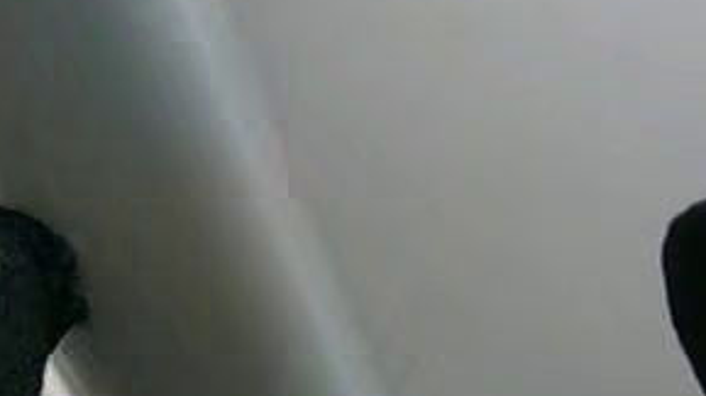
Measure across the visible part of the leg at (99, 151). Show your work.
Physical size: about 2.6 cm
Opposite edges: (3, 200), (241, 80)
Size in pixels = sqrt((241 - 3)^2 + (200 - 80)^2) = 267 px
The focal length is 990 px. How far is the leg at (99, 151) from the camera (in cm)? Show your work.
Distance from the camera = focal length * physical size / size in pixels = 990 * 2.6 / 267 = 9.6 cm
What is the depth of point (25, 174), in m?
0.092
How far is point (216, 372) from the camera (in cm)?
9.8
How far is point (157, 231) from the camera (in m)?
0.094
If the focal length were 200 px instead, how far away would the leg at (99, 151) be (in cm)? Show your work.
Distance from the camera = focal length * physical size / size in pixels = 200 * 2.6 / 267 = 1.9 cm
